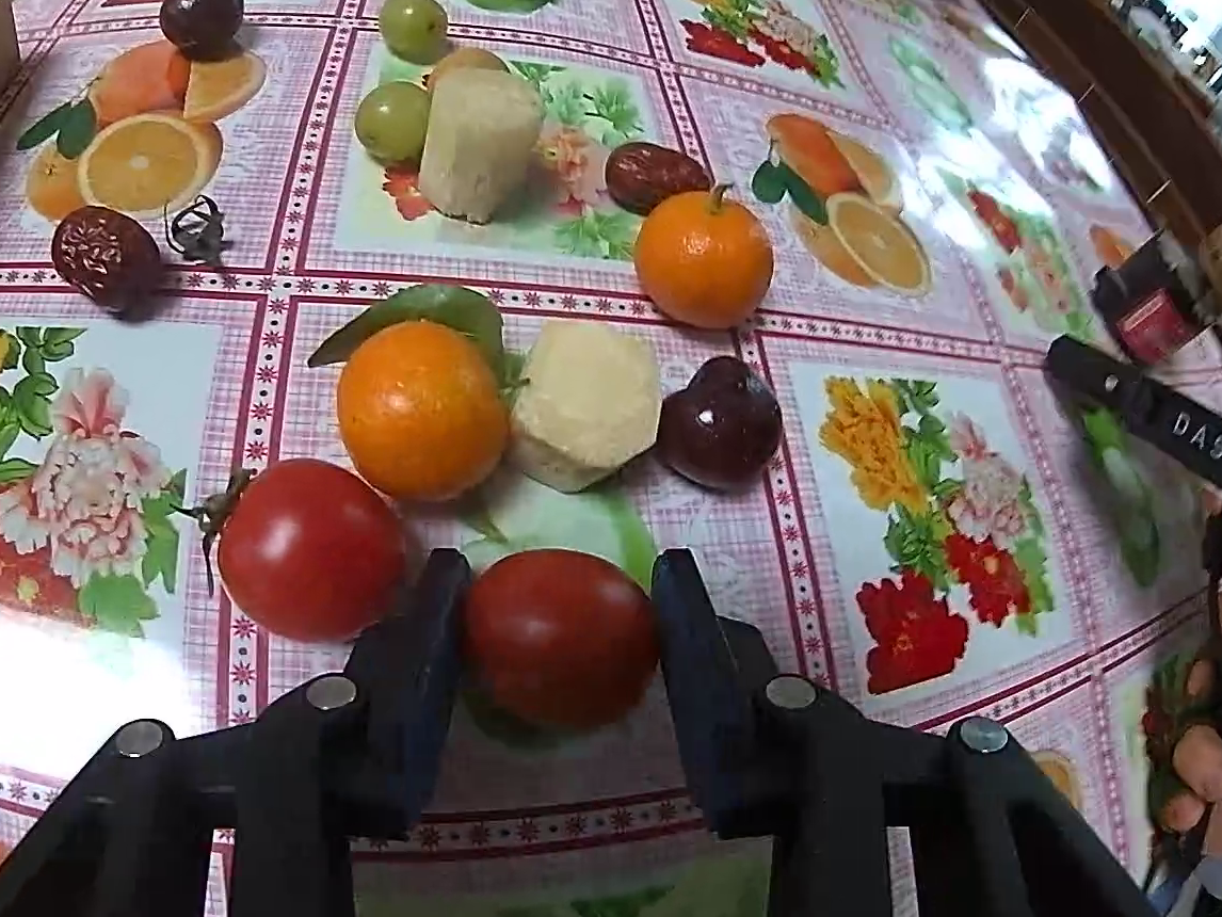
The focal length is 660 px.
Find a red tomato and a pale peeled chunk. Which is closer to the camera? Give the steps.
Red tomato: pixel (559, 630), depth ≈ 9.9 cm
Pale peeled chunk: pixel (589, 404), depth ≈ 12.5 cm
Compare the depths: 9.9 < 12.5
Answer: red tomato
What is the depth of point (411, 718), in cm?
7.5
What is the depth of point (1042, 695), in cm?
14.4
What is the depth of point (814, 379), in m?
0.177
